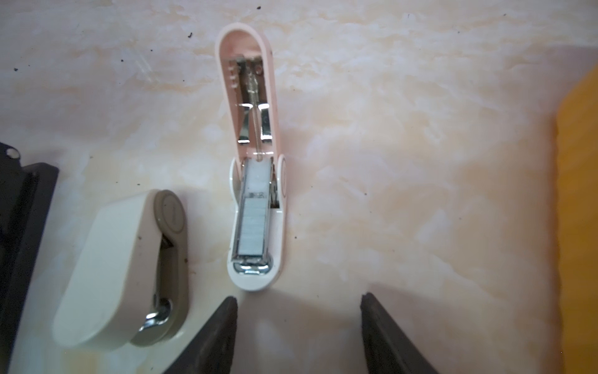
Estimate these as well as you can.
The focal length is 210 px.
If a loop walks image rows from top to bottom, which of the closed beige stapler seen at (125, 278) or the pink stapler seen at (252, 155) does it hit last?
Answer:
the closed beige stapler
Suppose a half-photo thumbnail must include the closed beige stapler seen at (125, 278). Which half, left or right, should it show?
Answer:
left
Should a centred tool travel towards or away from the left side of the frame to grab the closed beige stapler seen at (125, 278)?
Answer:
towards
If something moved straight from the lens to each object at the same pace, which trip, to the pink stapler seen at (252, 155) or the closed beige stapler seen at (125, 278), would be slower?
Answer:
the pink stapler
